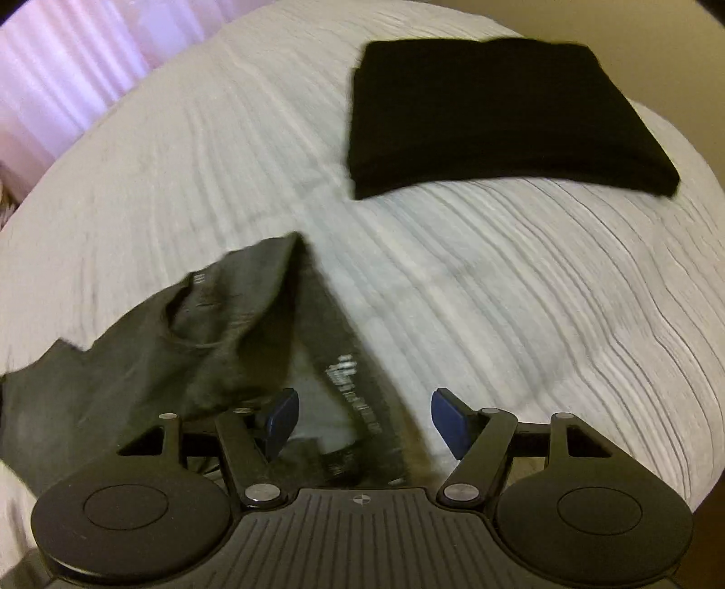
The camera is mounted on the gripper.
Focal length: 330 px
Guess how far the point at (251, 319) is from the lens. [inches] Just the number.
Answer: 9.1
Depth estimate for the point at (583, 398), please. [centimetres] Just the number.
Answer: 15.8
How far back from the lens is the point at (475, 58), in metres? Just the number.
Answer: 0.264
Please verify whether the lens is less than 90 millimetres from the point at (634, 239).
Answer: no
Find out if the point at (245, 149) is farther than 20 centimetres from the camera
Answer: yes
